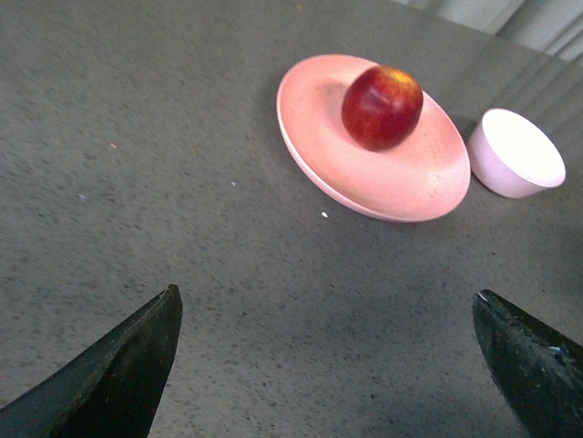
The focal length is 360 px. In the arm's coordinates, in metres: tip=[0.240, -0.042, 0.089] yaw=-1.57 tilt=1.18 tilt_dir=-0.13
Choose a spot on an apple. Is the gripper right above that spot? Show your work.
Apple: at (383, 100)
Going straight down, the gripper lands at: (213, 404)
Error right in the picture ≈ 0.109 m
Error up in the picture ≈ 0.255 m
Picture right, in the arm's axes = (cos(yaw), sin(yaw)) = (cos(-1.57), sin(-1.57)) = (0.001, -1.000)
Picture up, in the arm's axes = (-sin(yaw), cos(yaw)) = (1.000, 0.001)
Move = error right × picture right + error up × picture up = 0.109 × (0.001, -1.000) + 0.255 × (1.000, 0.001) = (0.255, -0.109) m
Goal = tip + move = (0.240, -0.042) + (0.255, -0.109) = (0.495, -0.151) m
Distance to move = √(0.255² + (-0.109)²) = 0.277 m
Lined up (within 0.02 m)? 0.277 ≥ 0.02, so no
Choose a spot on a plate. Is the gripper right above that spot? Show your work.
Plate: at (415, 182)
Going straight down, the gripper lands at: (213, 404)
Error right in the picture ≈ 0.181 m
Error up in the picture ≈ 0.227 m
Picture right, in the arm's axes = (cos(yaw), sin(yaw)) = (cos(-1.57), sin(-1.57)) = (0.001, -1.000)
Picture up, in the arm's axes = (-sin(yaw), cos(yaw)) = (1.000, 0.001)
Move = error right × picture right + error up × picture up = 0.181 × (0.001, -1.000) + 0.227 × (1.000, 0.001) = (0.227, -0.181) m
Goal = tip + move = (0.240, -0.042) + (0.227, -0.181) = (0.467, -0.223) m
Distance to move = √(0.227² + (-0.181)²) = 0.290 m
Lined up (within 0.02 m)? 0.290 ≥ 0.02, so no
